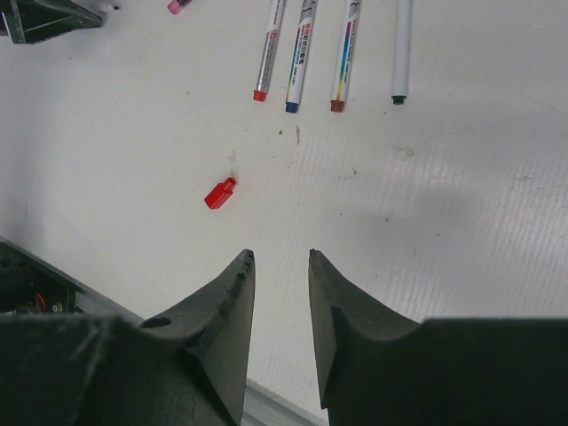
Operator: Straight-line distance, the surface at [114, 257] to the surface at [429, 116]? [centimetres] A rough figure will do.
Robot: 37 cm
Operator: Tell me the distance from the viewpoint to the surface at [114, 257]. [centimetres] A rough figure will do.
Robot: 41 cm
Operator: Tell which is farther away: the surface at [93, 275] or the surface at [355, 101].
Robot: The surface at [93, 275]
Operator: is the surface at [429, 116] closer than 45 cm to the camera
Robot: Yes
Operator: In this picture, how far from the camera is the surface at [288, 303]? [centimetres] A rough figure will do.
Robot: 30 cm
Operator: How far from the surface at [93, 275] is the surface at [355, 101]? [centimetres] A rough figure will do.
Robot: 38 cm
